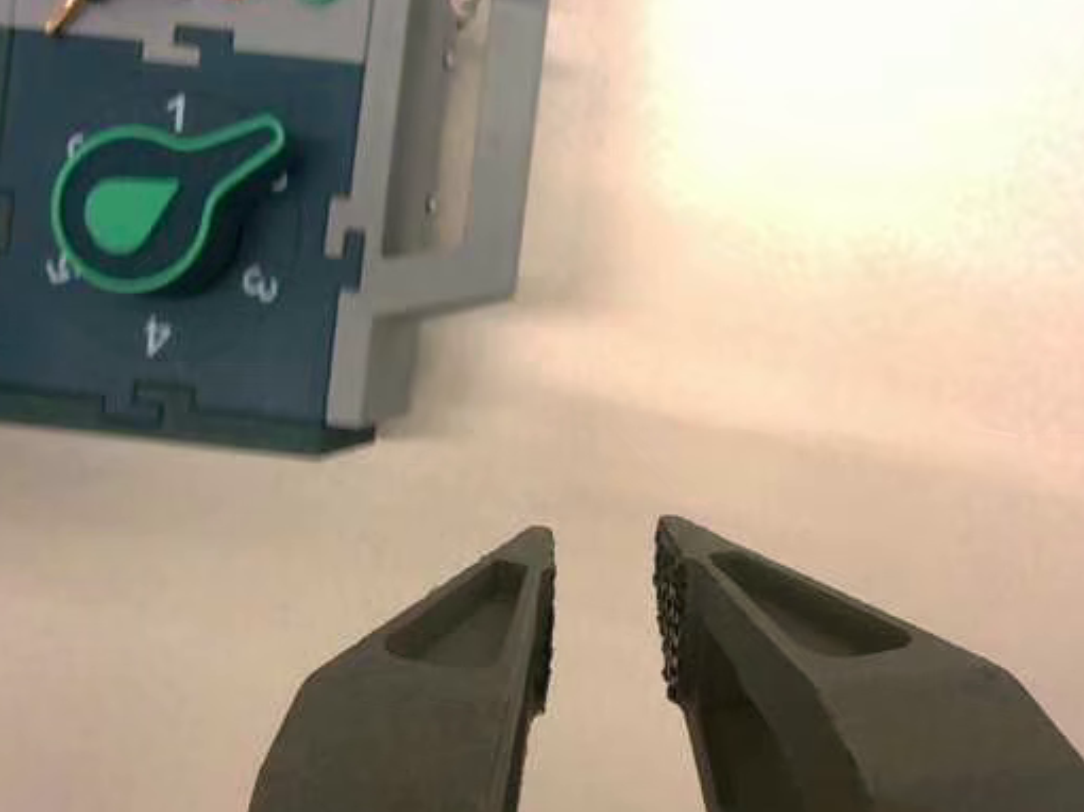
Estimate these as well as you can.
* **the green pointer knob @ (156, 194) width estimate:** 52 millimeters.
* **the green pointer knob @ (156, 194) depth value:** 231 millimeters.
